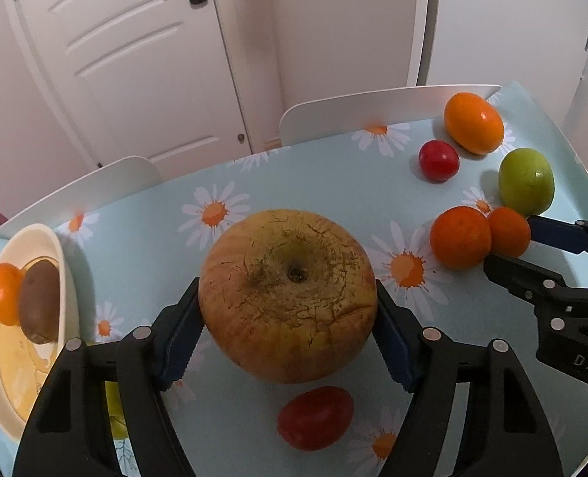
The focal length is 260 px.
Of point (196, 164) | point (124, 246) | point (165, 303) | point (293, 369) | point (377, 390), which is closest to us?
point (293, 369)

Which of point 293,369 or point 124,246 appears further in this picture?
point 124,246

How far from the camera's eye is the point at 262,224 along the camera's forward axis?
0.094 metres

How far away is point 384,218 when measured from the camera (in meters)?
0.160

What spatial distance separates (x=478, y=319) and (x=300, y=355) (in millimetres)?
117

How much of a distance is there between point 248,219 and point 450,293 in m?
0.121

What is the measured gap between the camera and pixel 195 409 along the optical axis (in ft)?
0.356

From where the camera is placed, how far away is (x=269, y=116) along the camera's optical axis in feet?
3.558

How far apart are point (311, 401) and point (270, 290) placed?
56 mm

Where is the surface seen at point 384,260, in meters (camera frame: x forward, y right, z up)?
(0.145, 0.053, -0.013)

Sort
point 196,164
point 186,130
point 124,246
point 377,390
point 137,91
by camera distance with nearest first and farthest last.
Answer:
point 377,390
point 124,246
point 137,91
point 186,130
point 196,164

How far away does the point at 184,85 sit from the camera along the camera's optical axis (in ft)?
2.703

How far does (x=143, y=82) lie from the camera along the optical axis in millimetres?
741

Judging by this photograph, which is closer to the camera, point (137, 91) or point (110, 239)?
point (110, 239)

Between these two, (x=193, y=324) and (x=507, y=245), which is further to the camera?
(x=507, y=245)

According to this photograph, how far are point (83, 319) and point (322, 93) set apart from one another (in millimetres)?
640

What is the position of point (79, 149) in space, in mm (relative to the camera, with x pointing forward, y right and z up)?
(836, -1005, 387)

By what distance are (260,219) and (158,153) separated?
1.206m

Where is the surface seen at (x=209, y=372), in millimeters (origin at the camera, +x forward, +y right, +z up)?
(120, -44, -73)

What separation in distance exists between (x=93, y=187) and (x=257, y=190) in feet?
0.467

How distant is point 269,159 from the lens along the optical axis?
0.190 meters

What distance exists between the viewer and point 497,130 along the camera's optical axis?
0.497ft

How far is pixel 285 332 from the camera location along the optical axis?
0.072 meters
